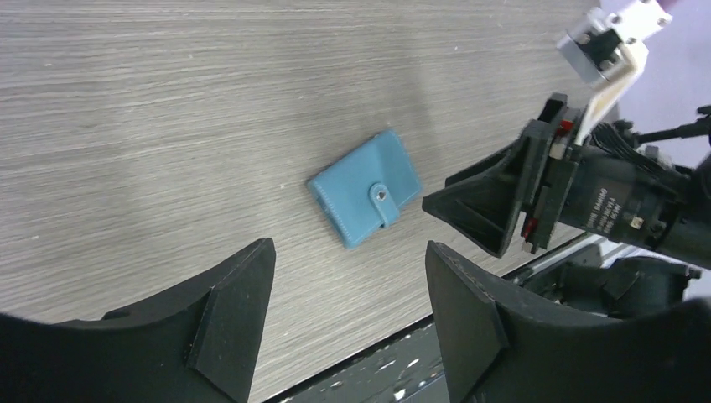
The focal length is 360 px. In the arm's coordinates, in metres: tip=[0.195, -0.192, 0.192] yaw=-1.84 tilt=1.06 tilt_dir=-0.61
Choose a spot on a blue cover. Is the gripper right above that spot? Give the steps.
Blue cover: at (366, 186)
Where the gripper would land: (242, 242)
Offset right in the picture ≈ 0.108 m
Offset up in the picture ≈ 0.051 m
Picture right, in the arm's axes = (cos(yaw), sin(yaw)) = (cos(-1.84), sin(-1.84)) = (-0.266, -0.964)
Picture up, in the arm's axes = (-sin(yaw), cos(yaw)) = (0.964, -0.266)
Move = offset right × picture right + offset up × picture up = 0.108 × (-0.266, -0.964) + 0.051 × (0.964, -0.266) = (0.020, -0.118) m
Target = tip + move = (0.195, -0.192) + (0.020, -0.118) = (0.215, -0.310) m
Length of the move = √(0.020² + (-0.118)²) = 0.120 m
Lined up (within 0.02 m)? 0.120 ≥ 0.02, so no
